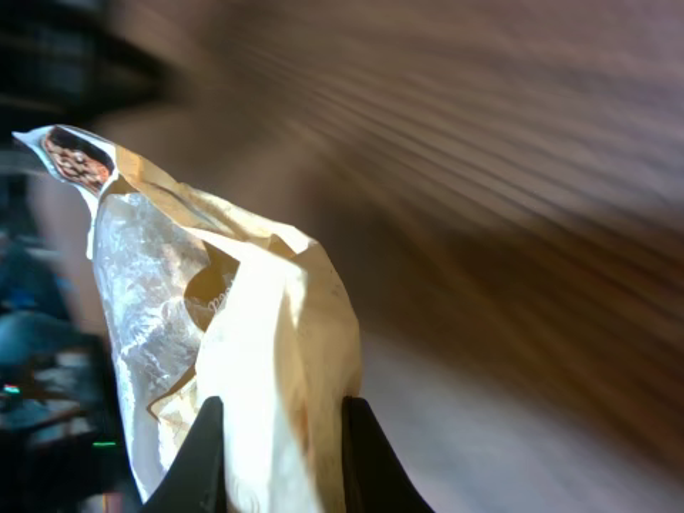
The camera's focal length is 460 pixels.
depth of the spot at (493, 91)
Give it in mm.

190 mm

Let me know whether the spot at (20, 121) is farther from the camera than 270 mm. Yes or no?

no

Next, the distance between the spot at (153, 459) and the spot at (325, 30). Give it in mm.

229 mm

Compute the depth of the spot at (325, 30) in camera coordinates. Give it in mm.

256 mm

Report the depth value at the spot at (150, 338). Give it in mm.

155 mm

